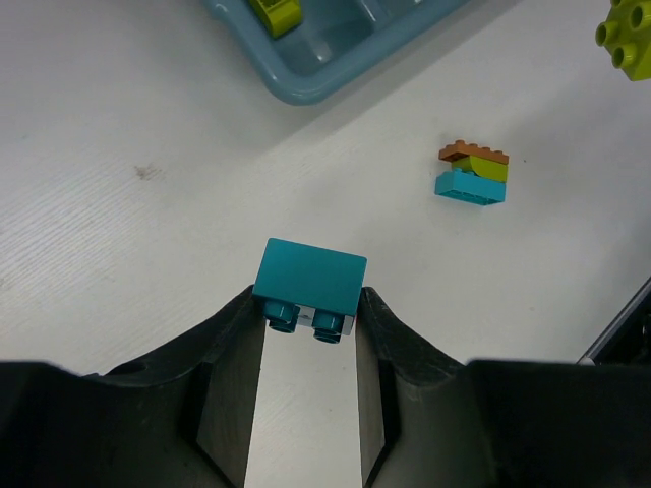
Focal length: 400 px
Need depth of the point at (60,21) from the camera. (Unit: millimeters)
311 mm
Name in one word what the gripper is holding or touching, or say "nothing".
Brick
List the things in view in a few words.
Gripper fingers, toy bricks, blue-grey container, pale surface, dark object at right edge
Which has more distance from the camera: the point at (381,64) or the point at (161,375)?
The point at (381,64)
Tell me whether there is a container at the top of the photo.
Yes, a blue-grey container is partly visible at the top.
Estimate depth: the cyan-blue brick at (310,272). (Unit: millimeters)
119 mm
